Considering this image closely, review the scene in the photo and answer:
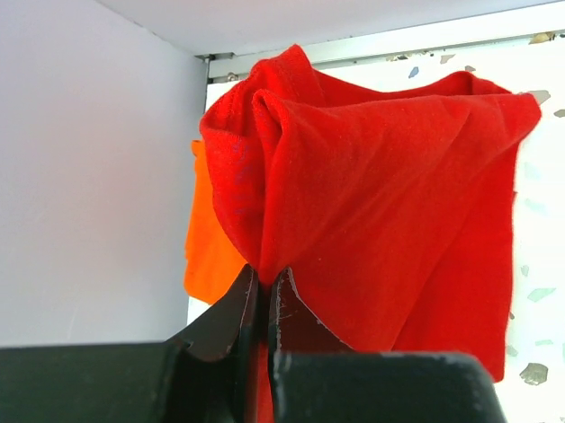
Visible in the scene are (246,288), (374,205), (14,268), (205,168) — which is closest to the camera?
(246,288)

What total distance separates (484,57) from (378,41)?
9.5 cm

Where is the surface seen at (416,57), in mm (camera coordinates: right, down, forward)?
(114, -132, 297)

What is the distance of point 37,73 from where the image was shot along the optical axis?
0.978 feet

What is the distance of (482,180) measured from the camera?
251 mm

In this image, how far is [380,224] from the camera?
0.616ft

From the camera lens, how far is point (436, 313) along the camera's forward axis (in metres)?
0.253

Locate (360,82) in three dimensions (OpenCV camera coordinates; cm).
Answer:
(7.2, -12.0, 32.5)

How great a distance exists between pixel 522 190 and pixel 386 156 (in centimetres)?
14.5

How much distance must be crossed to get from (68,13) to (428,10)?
0.313 meters

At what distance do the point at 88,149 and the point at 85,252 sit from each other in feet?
0.332

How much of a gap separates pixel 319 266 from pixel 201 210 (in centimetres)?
23.9

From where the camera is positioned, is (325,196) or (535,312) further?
(535,312)

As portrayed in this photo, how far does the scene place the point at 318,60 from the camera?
1.168ft

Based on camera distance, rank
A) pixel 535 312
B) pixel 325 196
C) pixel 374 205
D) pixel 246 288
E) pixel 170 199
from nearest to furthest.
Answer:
pixel 246 288, pixel 325 196, pixel 374 205, pixel 535 312, pixel 170 199

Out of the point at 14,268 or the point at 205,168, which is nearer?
the point at 14,268

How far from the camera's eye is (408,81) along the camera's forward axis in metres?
0.298

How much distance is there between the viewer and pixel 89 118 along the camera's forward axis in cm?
33.8

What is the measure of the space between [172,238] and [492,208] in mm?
342

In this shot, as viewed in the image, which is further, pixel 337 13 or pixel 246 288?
pixel 337 13

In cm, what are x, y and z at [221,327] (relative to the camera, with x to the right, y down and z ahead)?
(-1.4, 2.7, 8.2)

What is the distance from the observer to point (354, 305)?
0.178 m

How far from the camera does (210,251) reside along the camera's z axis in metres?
0.372
